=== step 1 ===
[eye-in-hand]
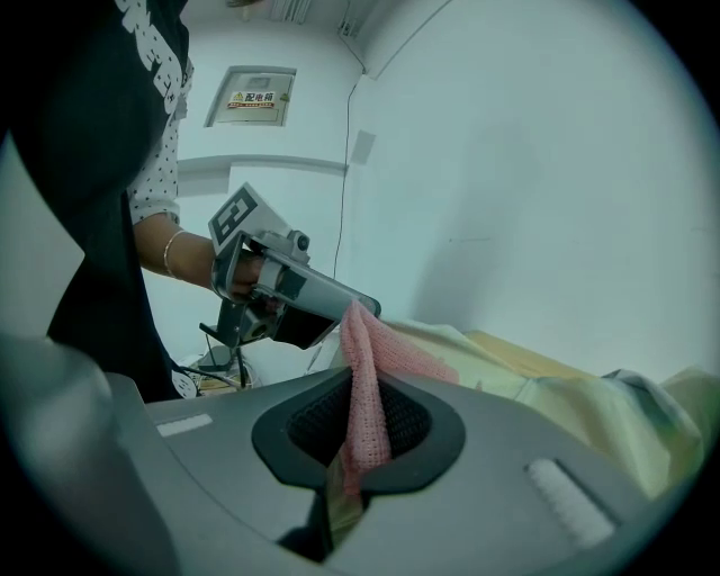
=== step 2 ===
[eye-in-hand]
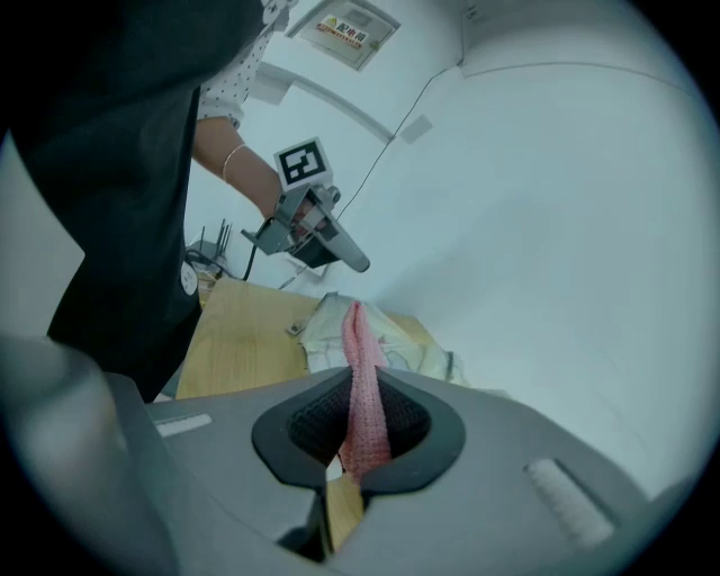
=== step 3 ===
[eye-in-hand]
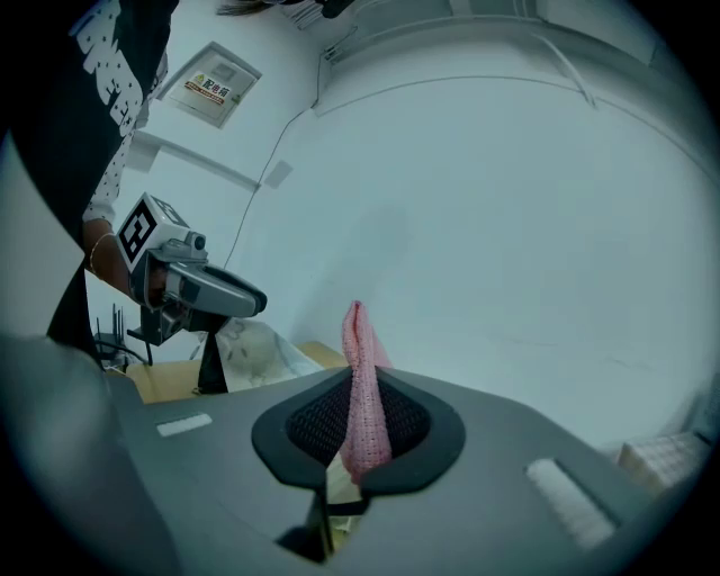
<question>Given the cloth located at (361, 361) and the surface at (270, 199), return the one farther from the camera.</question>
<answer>The surface at (270, 199), I'd say.</answer>
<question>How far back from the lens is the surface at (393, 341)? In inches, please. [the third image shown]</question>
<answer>That's 20.3 inches.</answer>
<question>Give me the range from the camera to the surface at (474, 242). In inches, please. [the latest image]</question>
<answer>Roughly 16.8 inches from the viewpoint.</answer>
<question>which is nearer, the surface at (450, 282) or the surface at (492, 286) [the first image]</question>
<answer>It's the surface at (492, 286).</answer>
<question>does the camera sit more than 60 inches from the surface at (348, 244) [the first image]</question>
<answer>No</answer>
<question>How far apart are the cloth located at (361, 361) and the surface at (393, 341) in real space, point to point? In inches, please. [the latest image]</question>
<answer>My estimate is 18.0 inches.</answer>
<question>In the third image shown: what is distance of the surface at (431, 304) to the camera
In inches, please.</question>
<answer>The camera is 18.6 inches from the surface at (431, 304).</answer>
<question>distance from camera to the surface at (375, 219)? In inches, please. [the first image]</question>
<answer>It's 33.6 inches away.</answer>
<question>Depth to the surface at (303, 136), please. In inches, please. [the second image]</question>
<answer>I'd estimate 28.6 inches.</answer>
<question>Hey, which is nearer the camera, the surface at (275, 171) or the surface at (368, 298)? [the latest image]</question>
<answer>Looks like the surface at (368, 298).</answer>
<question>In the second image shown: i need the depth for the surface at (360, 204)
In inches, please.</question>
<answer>The surface at (360, 204) sits about 41.6 inches away.</answer>
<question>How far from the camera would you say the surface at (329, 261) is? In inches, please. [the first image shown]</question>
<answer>The camera is 39.0 inches from the surface at (329, 261).</answer>
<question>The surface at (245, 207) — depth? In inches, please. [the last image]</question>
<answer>About 36.1 inches from the camera.</answer>
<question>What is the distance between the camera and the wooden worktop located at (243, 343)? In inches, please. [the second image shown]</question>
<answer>About 8.3 inches.</answer>
